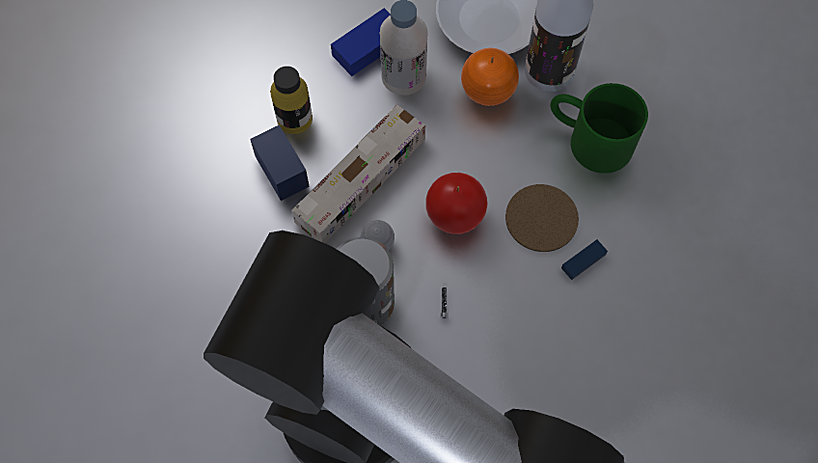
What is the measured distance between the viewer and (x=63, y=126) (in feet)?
4.124

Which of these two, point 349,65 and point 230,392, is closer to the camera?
point 230,392

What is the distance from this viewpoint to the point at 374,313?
3.627 feet

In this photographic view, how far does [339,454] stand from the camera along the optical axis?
992 mm

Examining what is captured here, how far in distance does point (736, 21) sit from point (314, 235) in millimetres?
619

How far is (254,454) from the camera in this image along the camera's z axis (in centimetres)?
109.8

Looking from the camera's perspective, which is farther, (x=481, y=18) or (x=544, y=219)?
(x=481, y=18)

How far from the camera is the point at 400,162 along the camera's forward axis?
1231 millimetres

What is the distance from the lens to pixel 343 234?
47.27 inches

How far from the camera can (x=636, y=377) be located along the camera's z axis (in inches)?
44.61

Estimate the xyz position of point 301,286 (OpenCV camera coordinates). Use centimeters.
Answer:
(-8.7, 4.5, 81.9)

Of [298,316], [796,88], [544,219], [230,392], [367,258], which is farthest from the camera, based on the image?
[796,88]

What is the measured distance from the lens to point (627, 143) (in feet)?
3.834

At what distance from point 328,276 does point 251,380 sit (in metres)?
0.111

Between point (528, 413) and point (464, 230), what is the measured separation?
367mm

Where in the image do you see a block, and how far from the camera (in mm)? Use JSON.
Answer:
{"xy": [280, 162], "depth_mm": 1188}

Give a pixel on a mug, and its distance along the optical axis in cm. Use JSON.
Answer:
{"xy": [608, 120], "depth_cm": 125.9}

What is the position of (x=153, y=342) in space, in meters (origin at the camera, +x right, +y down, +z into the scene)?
(-0.288, 0.126, 1.147)

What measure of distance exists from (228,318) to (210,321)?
1.110ft
